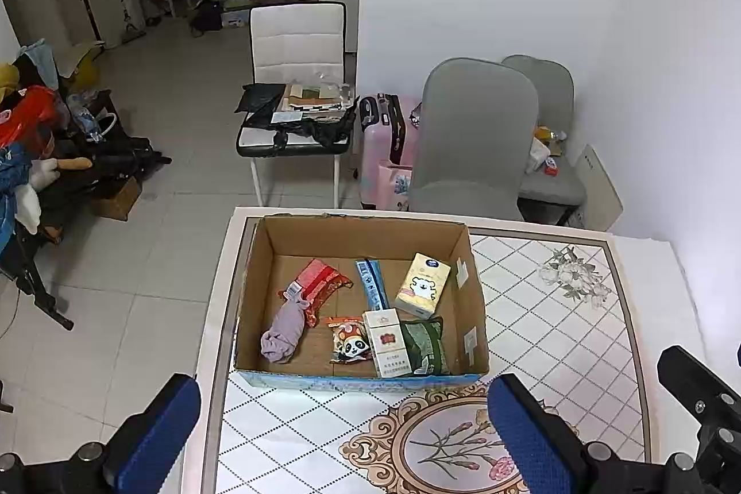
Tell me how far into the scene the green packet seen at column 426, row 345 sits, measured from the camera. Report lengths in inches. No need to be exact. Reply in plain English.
The range from the camera to the green packet seen at column 426, row 345 is 20 inches.
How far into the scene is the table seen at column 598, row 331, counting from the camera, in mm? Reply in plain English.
Looking through the camera, the table seen at column 598, row 331 is about 567 millimeters away.
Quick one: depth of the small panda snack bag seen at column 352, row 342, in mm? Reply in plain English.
The small panda snack bag seen at column 352, row 342 sits 507 millimeters from the camera.
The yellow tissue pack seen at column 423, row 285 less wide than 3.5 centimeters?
No
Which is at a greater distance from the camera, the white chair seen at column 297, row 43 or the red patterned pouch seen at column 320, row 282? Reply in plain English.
Between the white chair seen at column 297, row 43 and the red patterned pouch seen at column 320, row 282, the greater distance from the camera belongs to the white chair.
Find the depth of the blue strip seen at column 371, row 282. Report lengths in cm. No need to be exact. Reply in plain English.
Along the camera's viewing axis, the blue strip seen at column 371, row 282 is 59 centimeters out.
